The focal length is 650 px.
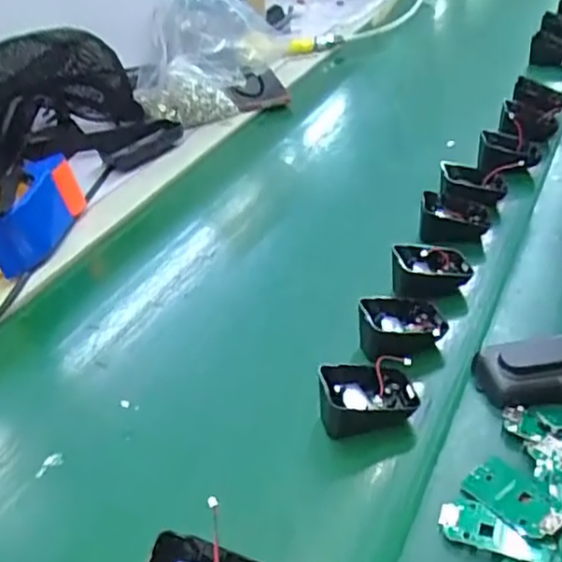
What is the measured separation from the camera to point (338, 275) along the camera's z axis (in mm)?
1569

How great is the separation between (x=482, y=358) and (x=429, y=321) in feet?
0.20

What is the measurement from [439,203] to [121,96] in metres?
0.50

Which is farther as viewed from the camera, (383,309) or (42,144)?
(42,144)

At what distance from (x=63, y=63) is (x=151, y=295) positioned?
452 mm

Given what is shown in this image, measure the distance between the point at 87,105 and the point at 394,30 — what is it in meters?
0.61

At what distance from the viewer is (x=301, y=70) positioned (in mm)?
1136

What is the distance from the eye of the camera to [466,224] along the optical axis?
0.63 meters

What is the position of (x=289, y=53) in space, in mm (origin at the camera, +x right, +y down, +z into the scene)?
(15, -391, 1103)

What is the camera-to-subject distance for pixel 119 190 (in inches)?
29.71

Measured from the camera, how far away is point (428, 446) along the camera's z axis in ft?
1.51

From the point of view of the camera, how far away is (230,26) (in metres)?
0.86

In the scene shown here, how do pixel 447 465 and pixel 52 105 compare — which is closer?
pixel 447 465

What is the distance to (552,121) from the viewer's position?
809mm

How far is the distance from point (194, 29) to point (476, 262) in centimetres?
51.3

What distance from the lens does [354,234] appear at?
1518mm

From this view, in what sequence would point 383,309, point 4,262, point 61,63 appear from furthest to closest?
1. point 61,63
2. point 4,262
3. point 383,309

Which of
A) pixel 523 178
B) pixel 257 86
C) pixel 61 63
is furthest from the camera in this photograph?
pixel 257 86

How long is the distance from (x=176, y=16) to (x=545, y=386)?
2.194 ft

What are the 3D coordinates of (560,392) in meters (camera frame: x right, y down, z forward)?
(0.199, 0.079, 0.458)

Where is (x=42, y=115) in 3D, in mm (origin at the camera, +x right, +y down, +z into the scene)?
(-336, -234, 919)

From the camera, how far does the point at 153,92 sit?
918 mm
